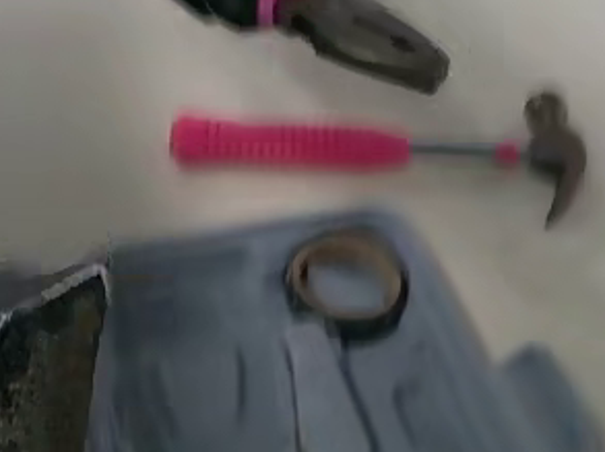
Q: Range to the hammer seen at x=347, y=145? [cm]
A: 33.9 cm.
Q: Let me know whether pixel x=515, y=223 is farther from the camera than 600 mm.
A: Nope.
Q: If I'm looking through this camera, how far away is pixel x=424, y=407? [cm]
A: 25.8 cm.
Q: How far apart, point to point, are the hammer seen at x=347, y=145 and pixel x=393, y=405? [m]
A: 0.123 m.
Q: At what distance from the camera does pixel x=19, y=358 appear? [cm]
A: 7.3 cm.
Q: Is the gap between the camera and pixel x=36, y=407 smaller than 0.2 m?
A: Yep.
